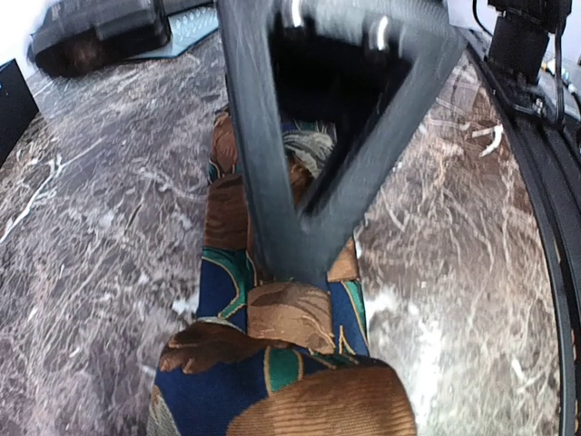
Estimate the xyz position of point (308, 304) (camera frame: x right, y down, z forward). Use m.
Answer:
(0.010, 0.032, 0.114)

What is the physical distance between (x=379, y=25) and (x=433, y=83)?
0.066 feet

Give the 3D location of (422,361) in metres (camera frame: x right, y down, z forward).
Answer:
(0.054, 0.056, 0.104)

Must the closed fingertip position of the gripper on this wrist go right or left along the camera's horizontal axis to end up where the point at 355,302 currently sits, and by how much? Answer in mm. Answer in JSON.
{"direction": "right", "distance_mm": 26}

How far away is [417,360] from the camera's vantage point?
0.105 metres

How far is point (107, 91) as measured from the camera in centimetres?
28.0

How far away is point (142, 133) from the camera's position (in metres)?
0.215

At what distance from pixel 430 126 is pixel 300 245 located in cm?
17.5

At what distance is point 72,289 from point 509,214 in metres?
0.241

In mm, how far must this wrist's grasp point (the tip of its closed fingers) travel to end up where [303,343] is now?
16

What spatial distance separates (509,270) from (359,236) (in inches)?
3.16

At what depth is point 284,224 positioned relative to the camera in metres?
0.075

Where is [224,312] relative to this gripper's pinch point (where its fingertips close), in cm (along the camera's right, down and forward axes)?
(-2.5, -1.7, 2.6)

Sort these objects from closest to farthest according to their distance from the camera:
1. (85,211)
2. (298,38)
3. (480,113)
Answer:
1. (298,38)
2. (85,211)
3. (480,113)

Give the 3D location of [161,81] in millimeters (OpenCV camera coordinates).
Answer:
(-122, -138, 275)

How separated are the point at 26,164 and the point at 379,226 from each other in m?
0.288

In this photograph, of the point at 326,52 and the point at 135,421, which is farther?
the point at 135,421

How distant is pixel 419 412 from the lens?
0.092 metres

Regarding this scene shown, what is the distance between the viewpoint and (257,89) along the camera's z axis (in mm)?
67

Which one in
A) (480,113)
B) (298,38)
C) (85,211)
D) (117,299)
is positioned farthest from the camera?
(480,113)

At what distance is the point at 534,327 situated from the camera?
10.4 centimetres

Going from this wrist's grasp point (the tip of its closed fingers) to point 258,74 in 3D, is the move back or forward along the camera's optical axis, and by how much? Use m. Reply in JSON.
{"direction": "back", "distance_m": 0.027}

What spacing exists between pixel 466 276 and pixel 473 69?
0.897ft

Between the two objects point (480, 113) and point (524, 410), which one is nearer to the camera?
point (524, 410)

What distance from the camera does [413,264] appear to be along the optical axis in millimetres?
132

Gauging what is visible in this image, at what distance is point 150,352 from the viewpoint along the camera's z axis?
0.368ft

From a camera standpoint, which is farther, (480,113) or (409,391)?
(480,113)
